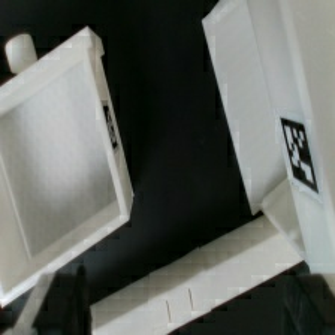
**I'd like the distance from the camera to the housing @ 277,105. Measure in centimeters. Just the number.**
12.0

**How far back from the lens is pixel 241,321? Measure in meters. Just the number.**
0.239

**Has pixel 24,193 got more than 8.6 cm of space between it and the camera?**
Yes.

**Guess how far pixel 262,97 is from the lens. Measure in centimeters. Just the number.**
21.7

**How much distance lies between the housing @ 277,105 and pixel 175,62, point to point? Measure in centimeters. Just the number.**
10.9

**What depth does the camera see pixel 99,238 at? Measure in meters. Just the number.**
0.176

